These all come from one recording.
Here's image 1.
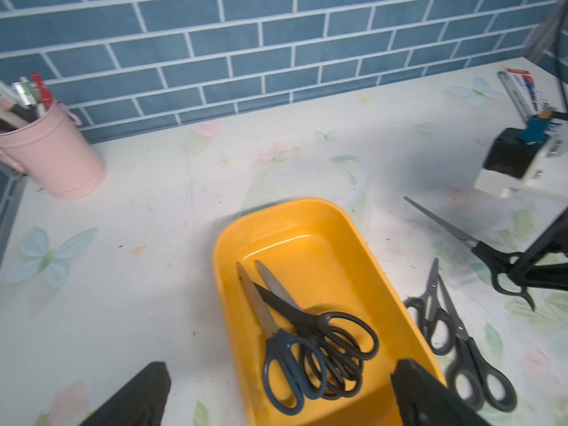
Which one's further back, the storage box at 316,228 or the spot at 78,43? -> the spot at 78,43
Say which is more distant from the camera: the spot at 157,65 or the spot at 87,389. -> the spot at 157,65
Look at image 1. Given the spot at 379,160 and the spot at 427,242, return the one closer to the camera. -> the spot at 427,242
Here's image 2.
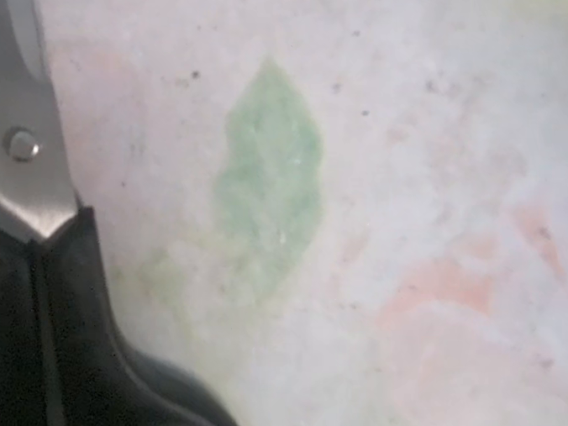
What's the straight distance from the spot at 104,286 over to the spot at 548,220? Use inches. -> 3.0 in
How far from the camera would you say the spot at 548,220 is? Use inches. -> 4.7 in
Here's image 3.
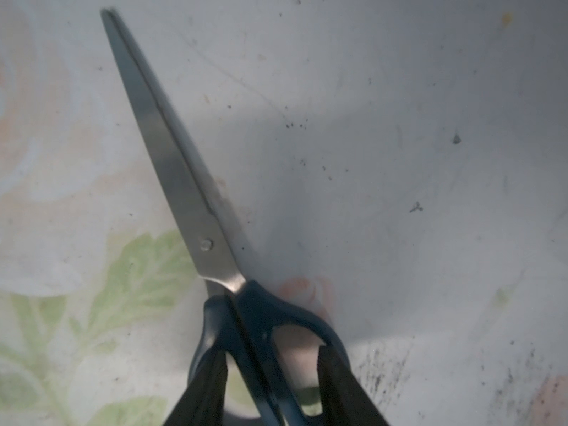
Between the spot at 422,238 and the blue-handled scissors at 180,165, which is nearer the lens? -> the blue-handled scissors at 180,165
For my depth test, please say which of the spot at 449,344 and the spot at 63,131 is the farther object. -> the spot at 449,344
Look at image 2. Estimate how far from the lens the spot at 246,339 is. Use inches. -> 4.0 in
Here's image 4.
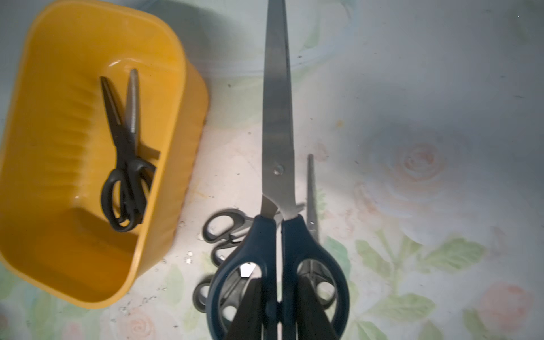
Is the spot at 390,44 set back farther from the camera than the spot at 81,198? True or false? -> false
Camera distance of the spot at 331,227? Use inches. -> 8.2 in
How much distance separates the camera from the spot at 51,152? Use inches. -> 8.4 in
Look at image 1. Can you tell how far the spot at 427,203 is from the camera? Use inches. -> 14.9 in
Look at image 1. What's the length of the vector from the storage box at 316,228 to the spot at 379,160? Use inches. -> 7.6 in
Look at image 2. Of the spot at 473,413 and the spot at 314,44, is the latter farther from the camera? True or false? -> false
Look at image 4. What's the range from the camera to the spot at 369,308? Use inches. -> 8.0 in
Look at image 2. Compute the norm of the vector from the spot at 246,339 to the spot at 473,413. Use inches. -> 1.8 in
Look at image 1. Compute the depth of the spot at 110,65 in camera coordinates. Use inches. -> 16.1 in
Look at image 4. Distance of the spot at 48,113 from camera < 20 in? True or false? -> true
